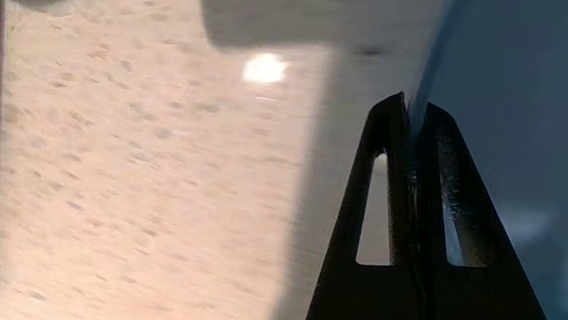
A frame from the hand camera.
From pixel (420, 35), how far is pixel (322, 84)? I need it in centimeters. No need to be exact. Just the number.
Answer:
3
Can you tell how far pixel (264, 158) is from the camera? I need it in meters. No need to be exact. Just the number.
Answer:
0.15
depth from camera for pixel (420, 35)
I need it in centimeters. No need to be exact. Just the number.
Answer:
13
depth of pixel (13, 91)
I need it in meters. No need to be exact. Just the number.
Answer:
0.14
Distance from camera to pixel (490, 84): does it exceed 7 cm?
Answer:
yes
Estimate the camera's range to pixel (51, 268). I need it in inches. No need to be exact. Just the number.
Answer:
7
